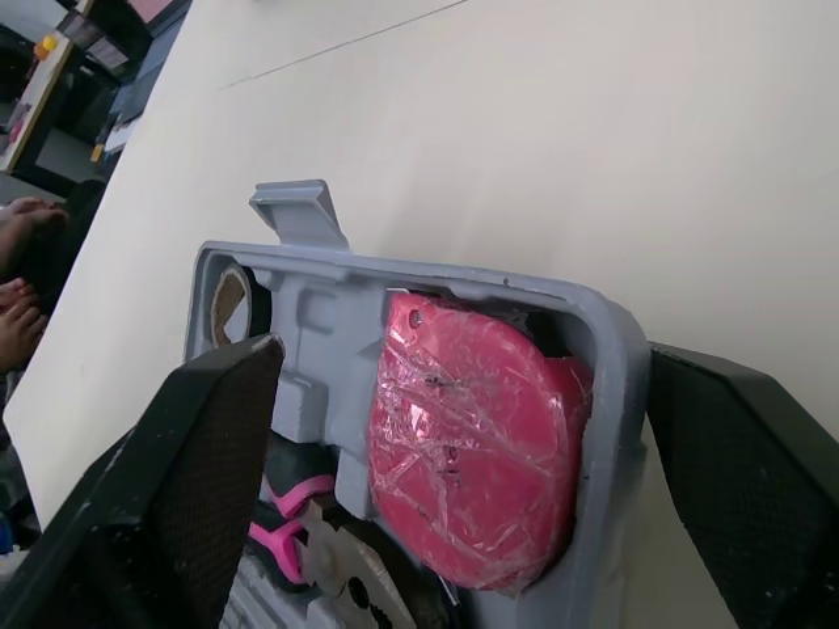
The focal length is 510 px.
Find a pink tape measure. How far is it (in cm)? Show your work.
Pixel: (473, 440)
Endpoints: (453, 580), (494, 319)
Size in pixels = √((494 - 453)² + (580 - 319)²) = 264 px
Real size ≈ 5.3 cm
Distance = focal length × real size / size in pixels = 510 × 5.3 / 264 = 10.2 cm
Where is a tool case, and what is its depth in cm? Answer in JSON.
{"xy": [618, 347], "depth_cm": 7.8}
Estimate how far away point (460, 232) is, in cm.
21.0
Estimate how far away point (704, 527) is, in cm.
7.5
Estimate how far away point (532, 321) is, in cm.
9.9
